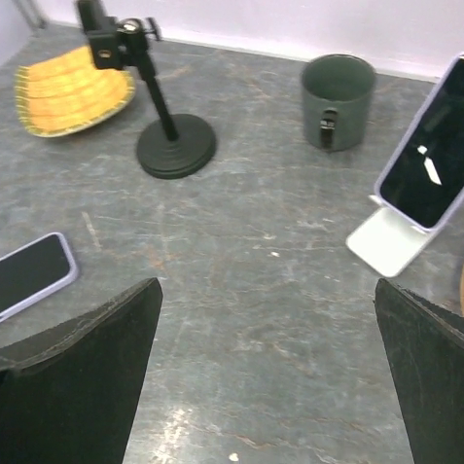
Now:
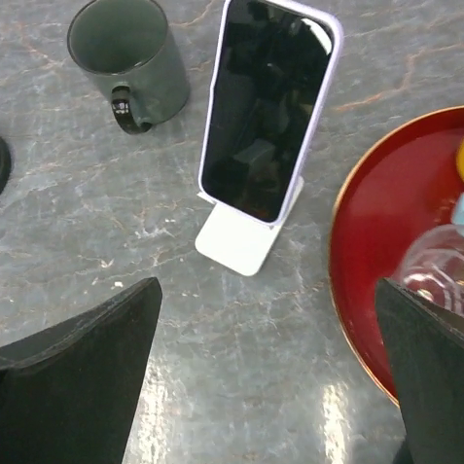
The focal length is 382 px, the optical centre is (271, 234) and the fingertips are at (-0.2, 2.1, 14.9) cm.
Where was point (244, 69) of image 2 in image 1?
[450, 104]
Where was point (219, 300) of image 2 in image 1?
[356, 289]
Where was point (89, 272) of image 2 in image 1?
[254, 239]
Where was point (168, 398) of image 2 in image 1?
[294, 353]
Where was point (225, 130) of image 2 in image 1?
[417, 147]
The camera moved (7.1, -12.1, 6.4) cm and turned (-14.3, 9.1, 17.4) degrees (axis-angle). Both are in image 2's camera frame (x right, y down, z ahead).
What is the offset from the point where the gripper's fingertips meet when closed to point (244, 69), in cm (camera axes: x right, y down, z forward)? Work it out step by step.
In image 1: (450, 104)
Lens distortion: small
Without the rotation = (450, 104) rotated by (14.3, -9.1, -17.4) degrees = (336, -48)
Shift in y = -48 - 69 = -117 px
Pixels from centre = -48 - 234 = -282 px
Depth = (focal length × move down - pixels from centre × move ahead) / shift = (382 × (-12.1) - (-282) × 6.4) / (-117) = (-4622.2 - (-1804.8)) / (-117) = -2817.4 / (-117) = 24.1 cm
Right of the camera = (x - centre x) × depth / focal length = (244 - 271) × 24.1 / 382 = -1.7 cm
Down from the camera = (y - centre y) × depth / focal length = (69 - 234) × 24.1 / 382 = -10.4 cm
From the fingertips = (right, down, depth) - fingertips = (-1.7, -10.4, 24.1) - (-0.2, 2.1, 14.9) = (-1.5, -12.5, 9.2) cm
If I closed now, would that point be between the fingertips? no
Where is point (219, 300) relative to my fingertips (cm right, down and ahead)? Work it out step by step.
In image 1: (356, 289)
Lens distortion: small
Without the rotation = (356, 289) rotated by (14.3, -9.1, -17.4) degrees = (293, 176)
Shift in y = 176 - 300 = -124 px
Pixels from centre = 176 - 234 = -58 px
Depth = (focal length × move down - pixels from centre × move ahead) / shift = (382 × (-12.1) - (-58) × 6.4) / (-124) = (-4622.2 - (-371.2)) / (-124) = -4251 / (-124) = 34.3 cm
Right of the camera = (x - centre x) × depth / focal length = (219 - 271) × 34.3 / 382 = -4.7 cm
Down from the camera = (y - centre y) × depth / focal length = (300 - 234) × 34.3 / 382 = 5.9 cm
From the fingertips = (right, down, depth) - fingertips = (-4.7, 5.9, 34.3) - (-0.2, 2.1, 14.9) = (-4.5, 3.8, 19.4) cm
If I closed now, would that point be between the fingertips? no
